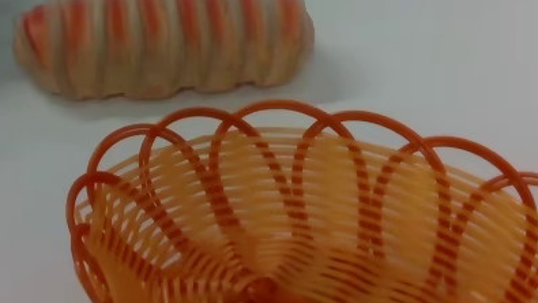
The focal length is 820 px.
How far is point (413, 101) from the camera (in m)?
0.413
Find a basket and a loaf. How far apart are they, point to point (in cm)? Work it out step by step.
Basket: at (330, 249), depth ~ 31.6 cm
Loaf: at (166, 41), depth ~ 38.4 cm
Offset in the image plane ~ 10.0 cm
Depth offset = 38.4 - 31.6 = 6.8 cm
Total distance = sqrt(offset in the image plane**2 + depth offset**2) = sqrt(10.0**2 + 6.8**2) = 12.1 cm
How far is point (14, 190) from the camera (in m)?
0.356
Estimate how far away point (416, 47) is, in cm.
45.6
